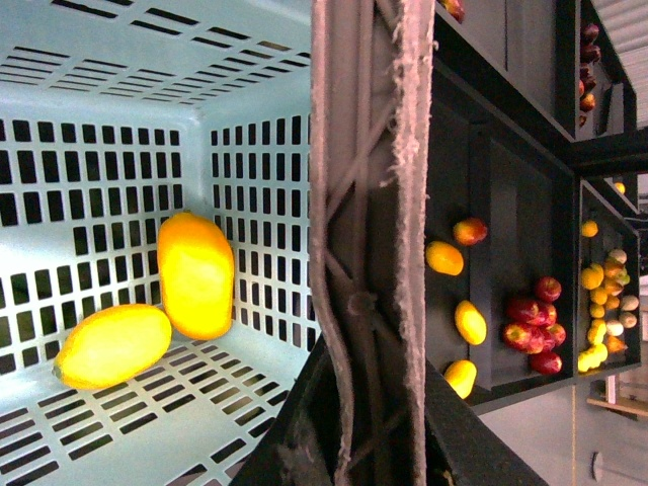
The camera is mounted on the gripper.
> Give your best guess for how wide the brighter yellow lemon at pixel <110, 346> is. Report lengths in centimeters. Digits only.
5.3
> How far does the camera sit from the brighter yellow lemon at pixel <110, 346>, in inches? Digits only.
10.8
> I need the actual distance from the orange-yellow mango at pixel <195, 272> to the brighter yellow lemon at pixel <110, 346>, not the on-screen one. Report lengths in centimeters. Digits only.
7.6
